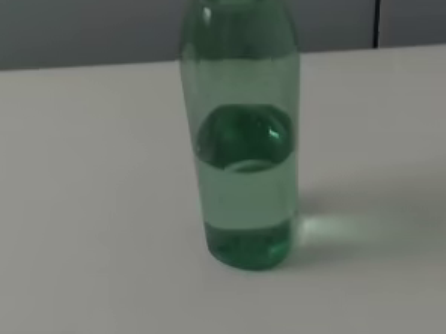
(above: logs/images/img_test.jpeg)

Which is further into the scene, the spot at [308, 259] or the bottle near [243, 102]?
The spot at [308, 259]
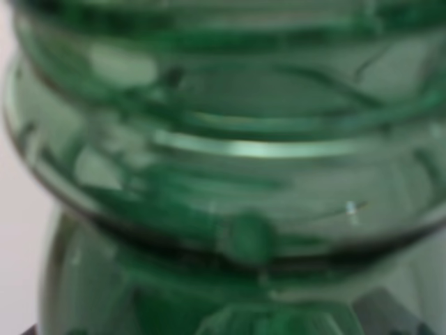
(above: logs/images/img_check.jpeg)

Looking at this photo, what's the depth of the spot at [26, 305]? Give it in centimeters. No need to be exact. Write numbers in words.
Twenty-four centimetres
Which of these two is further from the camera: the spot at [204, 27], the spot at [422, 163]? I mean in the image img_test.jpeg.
The spot at [422, 163]
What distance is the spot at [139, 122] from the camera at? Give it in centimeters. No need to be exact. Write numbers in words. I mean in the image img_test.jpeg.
Seventy-one centimetres
